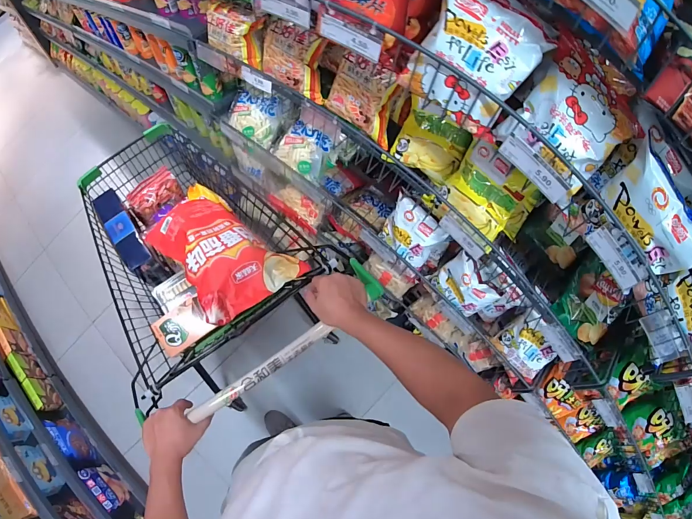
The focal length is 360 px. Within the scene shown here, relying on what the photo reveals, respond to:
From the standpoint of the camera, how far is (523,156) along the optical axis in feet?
1.389

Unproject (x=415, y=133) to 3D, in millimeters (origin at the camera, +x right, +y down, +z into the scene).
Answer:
(151, -250, 690)

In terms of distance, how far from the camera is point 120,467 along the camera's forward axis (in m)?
1.105

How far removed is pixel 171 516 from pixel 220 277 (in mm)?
531

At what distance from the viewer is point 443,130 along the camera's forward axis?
672mm

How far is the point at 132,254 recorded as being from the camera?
2.934 ft

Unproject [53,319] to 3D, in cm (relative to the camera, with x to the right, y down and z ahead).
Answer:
(-147.7, 28.7, 137.9)

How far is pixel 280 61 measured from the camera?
2.351ft

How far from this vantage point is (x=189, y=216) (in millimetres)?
881

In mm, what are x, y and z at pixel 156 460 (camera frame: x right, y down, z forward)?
(-290, 330, 459)

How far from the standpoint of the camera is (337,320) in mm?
597

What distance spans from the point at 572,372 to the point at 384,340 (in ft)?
1.749

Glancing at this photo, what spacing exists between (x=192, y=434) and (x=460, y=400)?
17.41 inches

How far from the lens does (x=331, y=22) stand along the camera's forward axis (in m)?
0.446

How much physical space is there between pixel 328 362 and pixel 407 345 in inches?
39.41

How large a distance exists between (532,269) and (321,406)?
986 mm

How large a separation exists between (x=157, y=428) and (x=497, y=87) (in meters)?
0.729

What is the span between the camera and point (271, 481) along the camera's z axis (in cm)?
34.2
